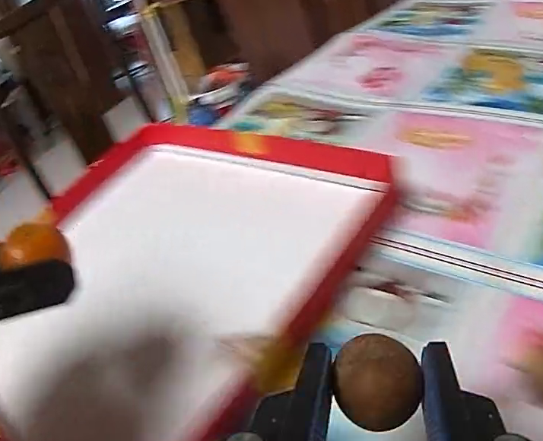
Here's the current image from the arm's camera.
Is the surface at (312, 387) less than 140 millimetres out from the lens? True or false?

True

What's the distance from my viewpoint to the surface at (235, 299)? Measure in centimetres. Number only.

25.0

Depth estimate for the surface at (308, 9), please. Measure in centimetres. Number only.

145.1

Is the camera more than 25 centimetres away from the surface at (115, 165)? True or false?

True

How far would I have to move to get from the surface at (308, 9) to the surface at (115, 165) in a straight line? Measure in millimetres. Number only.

1258

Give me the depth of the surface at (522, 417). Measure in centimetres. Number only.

14.9

